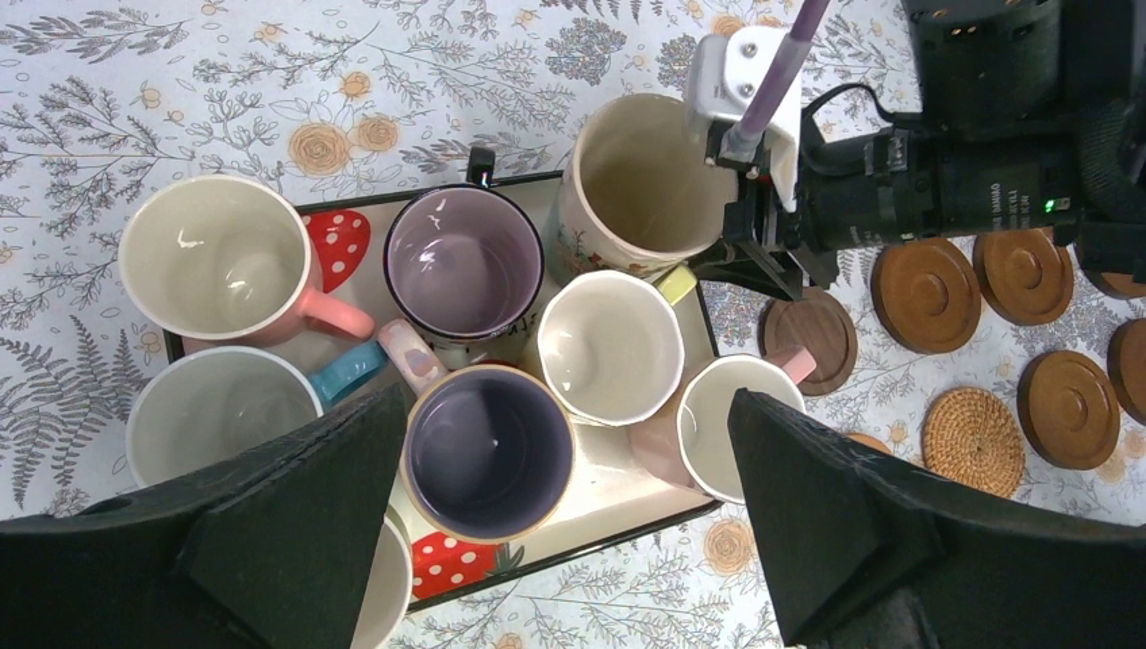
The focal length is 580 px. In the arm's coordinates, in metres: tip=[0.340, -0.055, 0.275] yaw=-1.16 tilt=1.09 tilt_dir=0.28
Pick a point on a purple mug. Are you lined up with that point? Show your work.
Purple mug: pixel (487, 449)
Going straight down, the gripper lands at: (488, 428)
Gap right in the picture ≈ 0.001 m
Gap up in the picture ≈ -0.011 m
Picture right, in the arm's axes = (cos(yaw), sin(yaw)) = (cos(-1.16), sin(-1.16)) = (0.399, -0.917)
Picture up, in the arm's axes = (-sin(yaw), cos(yaw)) = (0.917, 0.399)
Move = gap right · picture right + gap up · picture up = 0.001 · (0.399, -0.917) + (-0.011) · (0.917, 0.399) = (-0.010, -0.005) m
Goal = tip + move = (0.340, -0.055) + (-0.010, -0.005) = (0.330, -0.060) m
Length of the move = √((-0.010)² + (-0.005)²) = 0.011 m
Lined up (within 0.02 m)? 0.011 < 0.02, so yes
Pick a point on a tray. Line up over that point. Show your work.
Tray: pixel (618, 506)
Going straight down, the gripper lands at: (488, 428)
Gap right in the picture ≈ 0.103 m
Gap up in the picture ≈ -0.051 m
Picture right, in the arm's axes = (cos(yaw), sin(yaw)) = (cos(-1.16), sin(-1.16)) = (0.399, -0.917)
Picture up, in the arm's axes = (-sin(yaw), cos(yaw)) = (0.917, 0.399)
Move = gap right · picture right + gap up · picture up = 0.103 · (0.399, -0.917) + (-0.051) · (0.917, 0.399) = (-0.006, -0.115) m
Goal = tip + move = (0.340, -0.055) + (-0.006, -0.115) = (0.334, -0.170) m
Length of the move = √((-0.006)² + (-0.115)²) = 0.115 m
Lined up already (within 0.02 m)? 0.115 ≥ 0.02, so no
